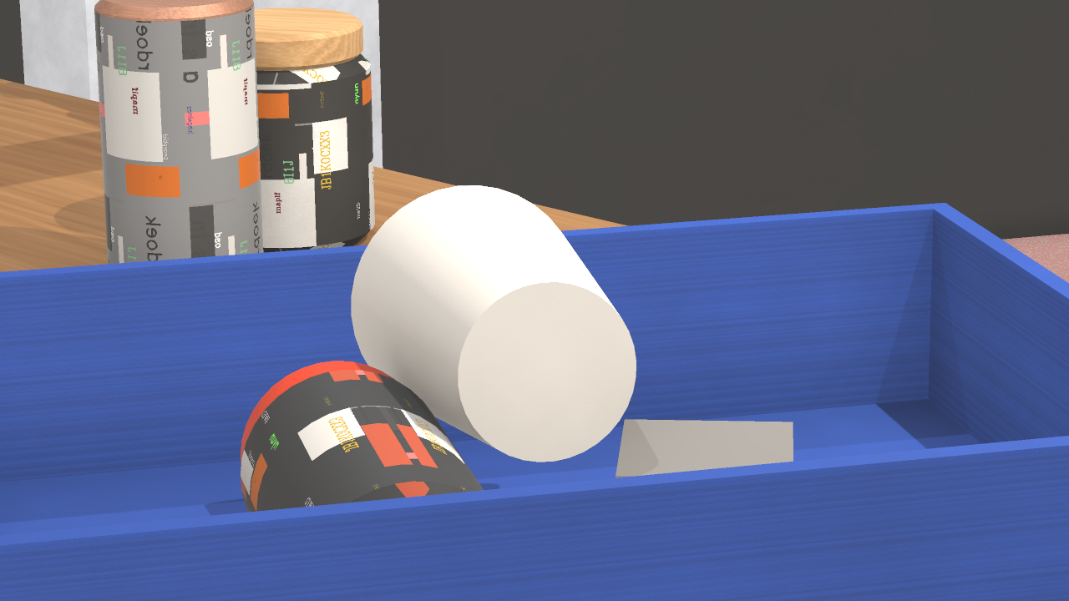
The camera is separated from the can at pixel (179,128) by 1.209 m.
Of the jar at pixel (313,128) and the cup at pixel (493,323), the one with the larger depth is the jar.
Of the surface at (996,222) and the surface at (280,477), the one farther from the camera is the surface at (996,222).
